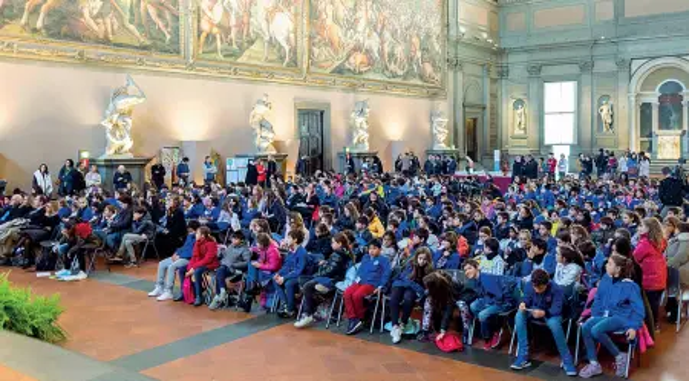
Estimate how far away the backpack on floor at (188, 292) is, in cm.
792.6
